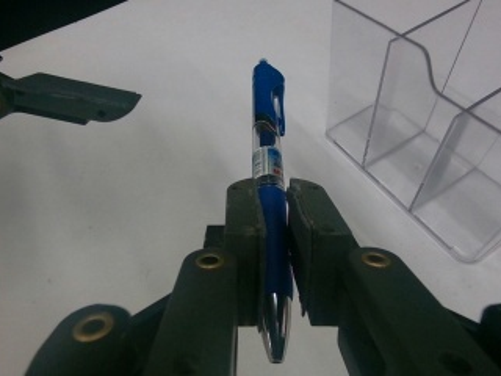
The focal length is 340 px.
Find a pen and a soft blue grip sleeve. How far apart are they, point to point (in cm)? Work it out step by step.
Pen: at (268, 79), depth ~ 16.5 cm
Soft blue grip sleeve: at (271, 193), depth ~ 9.8 cm
Difference across the image ~ 5.4 cm
Depth difference = 16.5 - 9.8 = 6.7 cm
Straight-line distance = sqrt(difference across the image**2 + depth difference**2) = sqrt(5.4**2 + 6.7**2) = 8.6 cm
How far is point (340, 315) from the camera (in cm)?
7.5
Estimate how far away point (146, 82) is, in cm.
31.9
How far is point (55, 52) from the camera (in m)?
0.37
